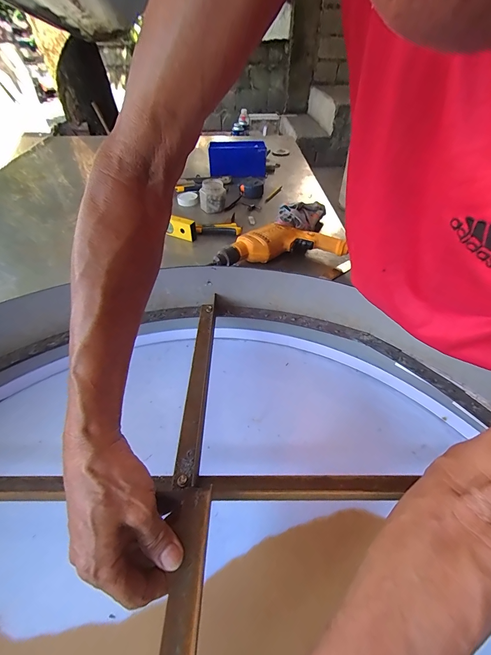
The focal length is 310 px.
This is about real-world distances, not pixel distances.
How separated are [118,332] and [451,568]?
0.971 feet

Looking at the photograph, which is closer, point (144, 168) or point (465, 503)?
point (465, 503)

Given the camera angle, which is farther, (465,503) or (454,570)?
(465,503)

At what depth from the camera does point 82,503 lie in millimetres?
216

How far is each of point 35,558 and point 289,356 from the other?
16.47 inches

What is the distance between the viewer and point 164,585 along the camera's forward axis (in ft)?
0.775

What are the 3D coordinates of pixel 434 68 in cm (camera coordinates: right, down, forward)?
(10.3, -14.1, 16.7)

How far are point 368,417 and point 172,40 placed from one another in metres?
0.472

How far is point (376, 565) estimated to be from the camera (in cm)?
22.6

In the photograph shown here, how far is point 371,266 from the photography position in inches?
12.96

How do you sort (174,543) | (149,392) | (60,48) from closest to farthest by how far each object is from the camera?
(174,543) < (149,392) < (60,48)

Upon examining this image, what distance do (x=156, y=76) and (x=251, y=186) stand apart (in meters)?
0.843

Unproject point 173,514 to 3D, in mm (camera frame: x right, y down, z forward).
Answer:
(-69, 179, 293)

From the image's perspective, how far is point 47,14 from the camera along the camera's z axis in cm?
153.5

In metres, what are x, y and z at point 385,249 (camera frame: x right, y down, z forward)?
(0.133, -0.074, 0.291)

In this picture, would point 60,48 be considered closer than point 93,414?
No

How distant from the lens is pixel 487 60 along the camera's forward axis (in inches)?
5.38

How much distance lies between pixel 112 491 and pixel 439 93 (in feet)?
1.064

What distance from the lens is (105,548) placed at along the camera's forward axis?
21.1 centimetres

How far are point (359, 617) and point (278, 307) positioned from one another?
372mm

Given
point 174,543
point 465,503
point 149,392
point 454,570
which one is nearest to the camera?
point 454,570

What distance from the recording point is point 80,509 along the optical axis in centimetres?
21.5

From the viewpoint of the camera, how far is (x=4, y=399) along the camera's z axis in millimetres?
466
